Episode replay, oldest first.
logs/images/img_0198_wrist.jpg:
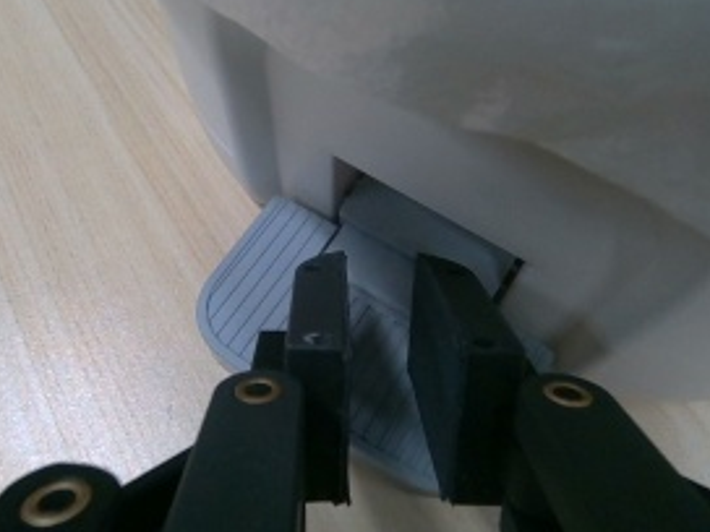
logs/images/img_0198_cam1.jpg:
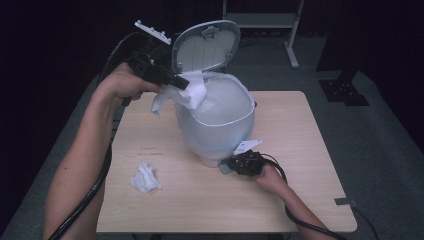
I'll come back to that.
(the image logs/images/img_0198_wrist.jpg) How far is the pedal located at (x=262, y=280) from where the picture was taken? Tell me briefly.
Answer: Somewhere near 3.9 in.
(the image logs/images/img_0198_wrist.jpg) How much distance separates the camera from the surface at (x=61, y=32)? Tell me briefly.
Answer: 6.3 in, roughly.
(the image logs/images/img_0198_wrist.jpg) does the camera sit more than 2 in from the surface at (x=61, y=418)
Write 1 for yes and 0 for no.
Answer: 1
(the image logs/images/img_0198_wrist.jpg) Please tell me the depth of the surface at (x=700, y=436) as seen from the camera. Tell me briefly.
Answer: That's 4.8 in.
